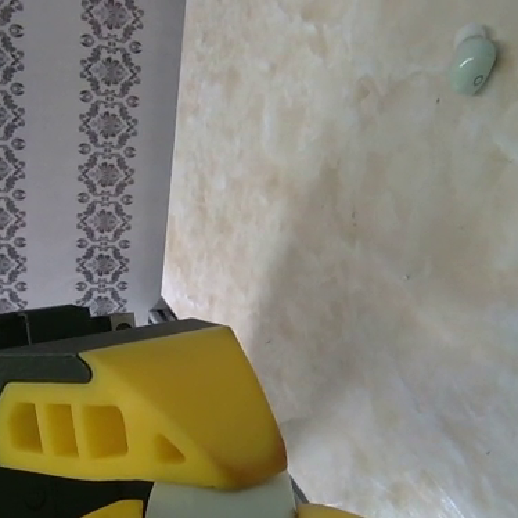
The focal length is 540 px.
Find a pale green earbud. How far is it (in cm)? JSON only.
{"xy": [475, 50], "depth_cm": 21.7}
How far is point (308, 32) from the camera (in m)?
0.354
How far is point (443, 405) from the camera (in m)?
0.256
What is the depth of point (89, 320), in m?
0.160
